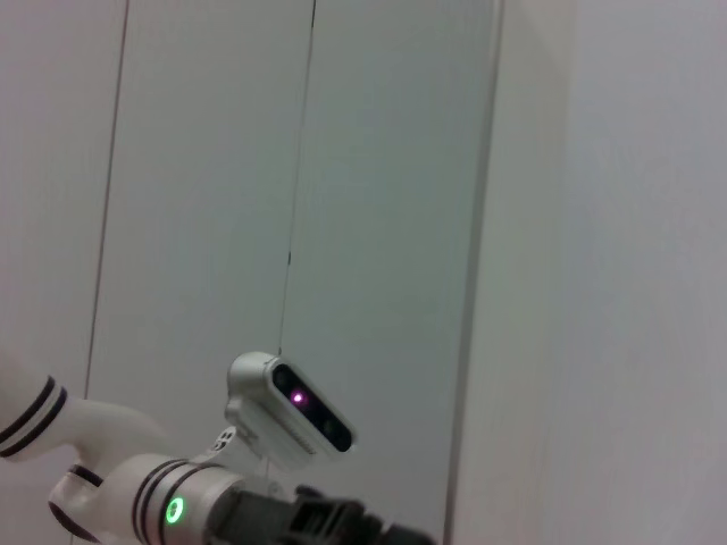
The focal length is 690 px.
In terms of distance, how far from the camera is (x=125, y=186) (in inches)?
54.44

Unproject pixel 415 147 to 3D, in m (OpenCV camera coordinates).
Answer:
(0.087, -0.254, 1.365)

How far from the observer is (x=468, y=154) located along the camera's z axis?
1.362 m

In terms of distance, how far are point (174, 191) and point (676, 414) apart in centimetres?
104.8

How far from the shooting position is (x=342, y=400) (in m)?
1.370

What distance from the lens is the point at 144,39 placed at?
1.375m

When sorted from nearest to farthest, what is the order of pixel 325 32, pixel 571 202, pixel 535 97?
pixel 571 202 < pixel 535 97 < pixel 325 32

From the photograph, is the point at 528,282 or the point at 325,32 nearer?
the point at 528,282

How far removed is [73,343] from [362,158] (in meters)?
0.686

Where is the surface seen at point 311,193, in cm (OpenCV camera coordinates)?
(-11.9, -16.3, 137.4)

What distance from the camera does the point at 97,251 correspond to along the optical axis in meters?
1.379

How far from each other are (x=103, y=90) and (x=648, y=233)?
110.2 centimetres

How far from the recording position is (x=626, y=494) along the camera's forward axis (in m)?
0.703

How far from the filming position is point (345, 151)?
4.495 feet

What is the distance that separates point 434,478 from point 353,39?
0.882 m

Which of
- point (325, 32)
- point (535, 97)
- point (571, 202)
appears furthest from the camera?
point (325, 32)

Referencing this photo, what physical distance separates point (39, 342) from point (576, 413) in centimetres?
106.9

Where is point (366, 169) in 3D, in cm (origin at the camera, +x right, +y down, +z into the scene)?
(-1.0, -21.0, 136.9)

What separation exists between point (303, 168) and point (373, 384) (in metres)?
0.453

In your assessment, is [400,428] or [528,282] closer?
[528,282]

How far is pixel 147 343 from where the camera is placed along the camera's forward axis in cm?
137.9

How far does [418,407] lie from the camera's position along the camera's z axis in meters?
1.366

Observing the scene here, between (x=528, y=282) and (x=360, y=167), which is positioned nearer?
(x=528, y=282)
